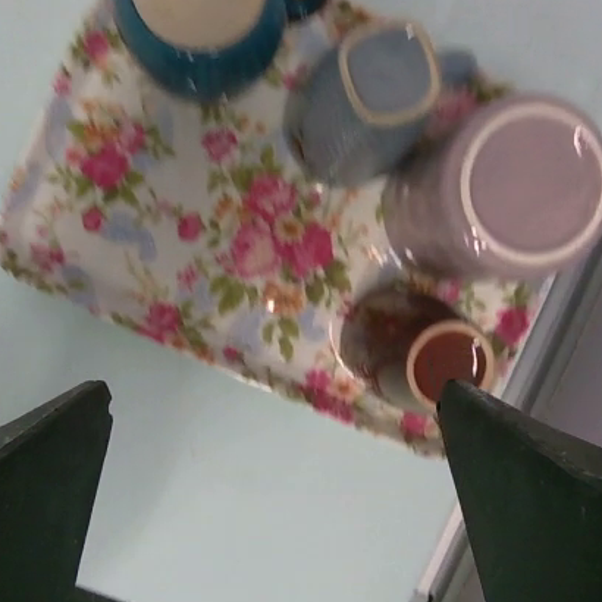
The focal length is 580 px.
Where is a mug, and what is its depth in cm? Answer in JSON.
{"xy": [357, 115], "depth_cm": 24.2}
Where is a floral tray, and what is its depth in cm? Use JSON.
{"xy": [159, 210], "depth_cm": 32.3}
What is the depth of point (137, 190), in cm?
32.2
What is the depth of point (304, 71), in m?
0.32
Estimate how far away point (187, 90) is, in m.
0.29
